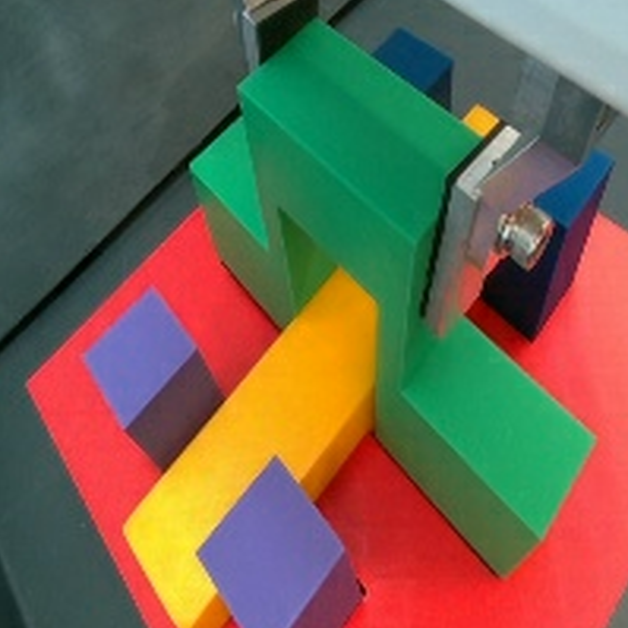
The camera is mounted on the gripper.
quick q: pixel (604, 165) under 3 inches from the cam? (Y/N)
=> N
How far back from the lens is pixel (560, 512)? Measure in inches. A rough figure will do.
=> 7 inches
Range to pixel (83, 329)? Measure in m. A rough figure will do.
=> 0.25 metres
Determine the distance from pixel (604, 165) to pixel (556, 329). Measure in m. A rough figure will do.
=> 0.06 metres
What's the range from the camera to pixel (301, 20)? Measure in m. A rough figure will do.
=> 0.15 metres
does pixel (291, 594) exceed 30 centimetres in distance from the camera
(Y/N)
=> N
